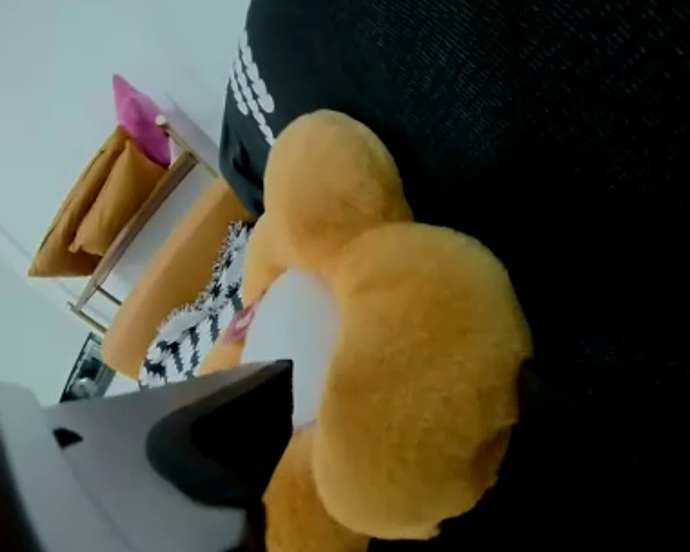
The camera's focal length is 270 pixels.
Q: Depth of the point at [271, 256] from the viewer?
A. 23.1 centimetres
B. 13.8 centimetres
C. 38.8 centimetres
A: A
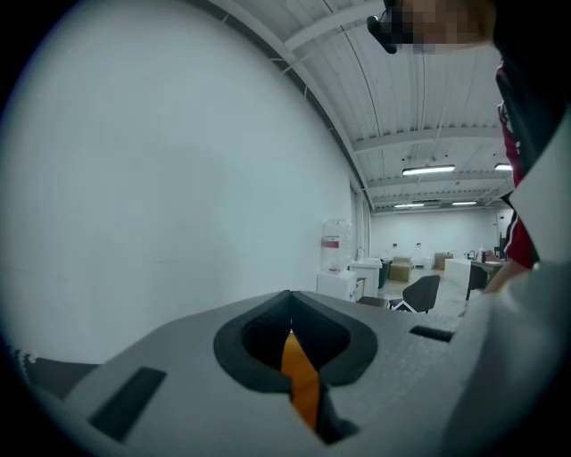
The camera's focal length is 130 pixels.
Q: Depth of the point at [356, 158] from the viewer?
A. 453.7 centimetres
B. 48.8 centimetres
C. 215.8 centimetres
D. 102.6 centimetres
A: C
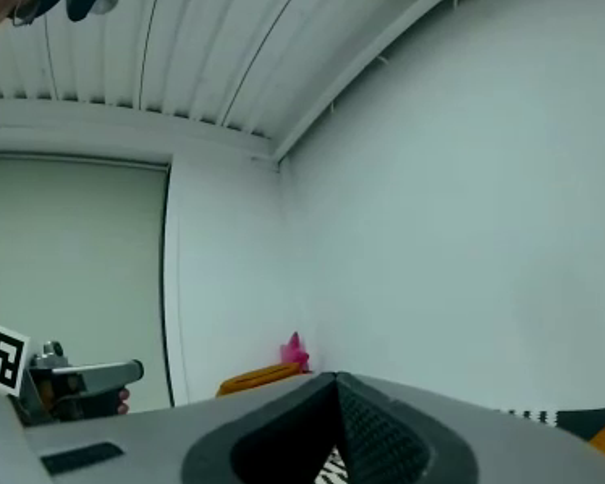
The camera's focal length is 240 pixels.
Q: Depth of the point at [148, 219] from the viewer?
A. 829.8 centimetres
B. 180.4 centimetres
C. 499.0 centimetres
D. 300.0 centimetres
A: B
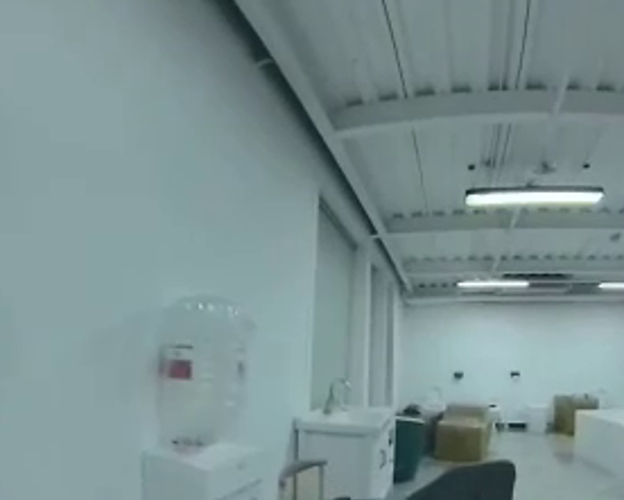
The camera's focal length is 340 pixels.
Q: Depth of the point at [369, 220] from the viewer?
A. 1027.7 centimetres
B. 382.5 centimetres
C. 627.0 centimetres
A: B
